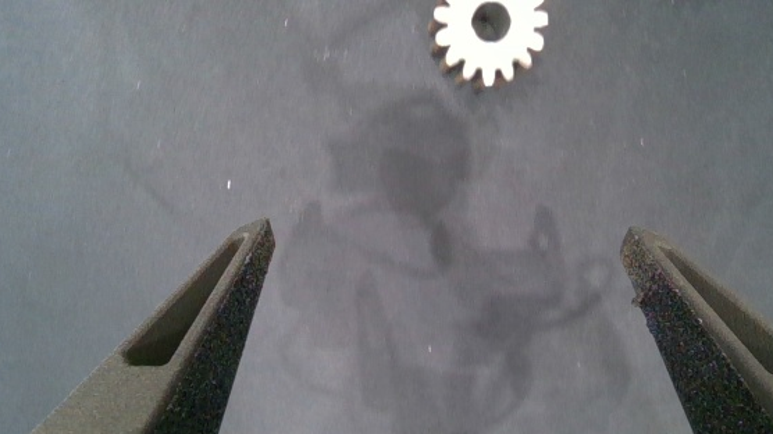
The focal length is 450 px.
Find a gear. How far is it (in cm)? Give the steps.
Location: (488, 36)
Edge pixels: (435, 43), (542, 43)
Apparent span = 542 − 435 = 107 px
True span ≈ 4.1 cm
Distance from the camera = focal length × true span ÷ apparent span = 450 × 4.1 ÷ 107 = 17.2 cm
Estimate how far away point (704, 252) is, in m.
0.223
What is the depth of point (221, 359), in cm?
9.2
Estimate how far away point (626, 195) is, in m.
0.214
